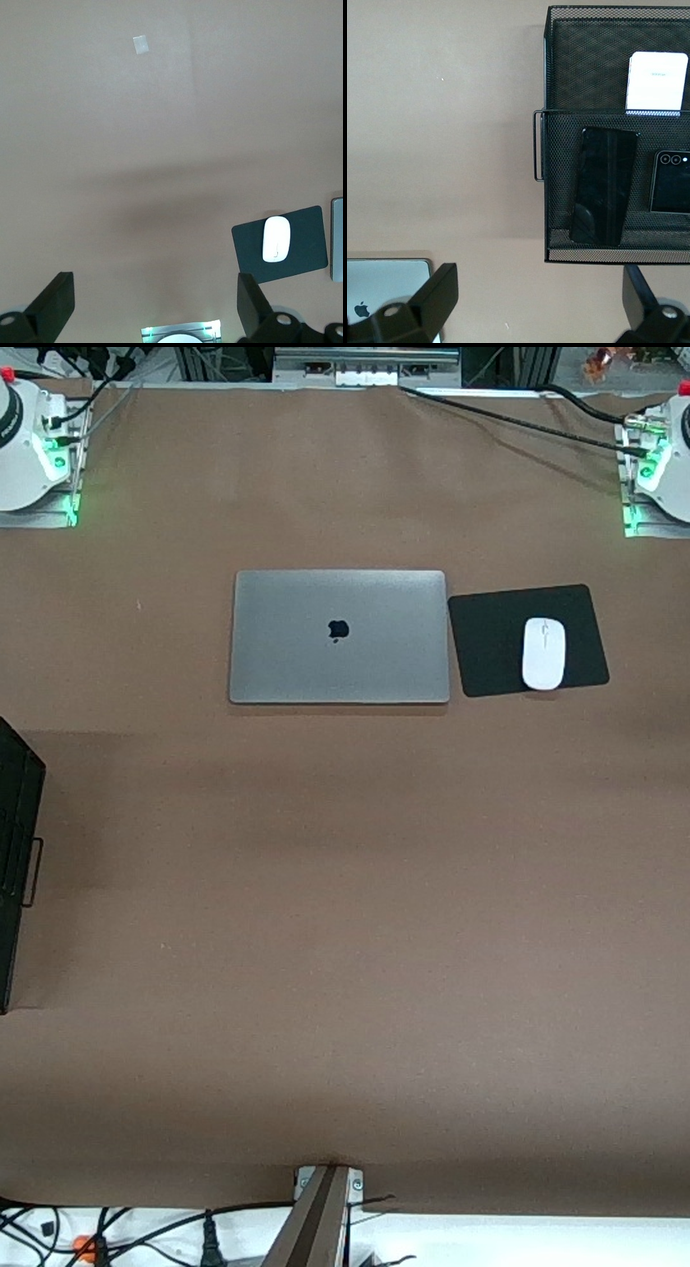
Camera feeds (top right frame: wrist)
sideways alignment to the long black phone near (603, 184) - Right by 0.067 m
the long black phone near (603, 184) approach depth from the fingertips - 0.201 m
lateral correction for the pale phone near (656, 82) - Right
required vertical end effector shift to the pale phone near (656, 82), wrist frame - Up by 0.151 m
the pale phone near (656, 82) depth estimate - 0.378 m
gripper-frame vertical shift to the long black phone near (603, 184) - Up by 0.017 m
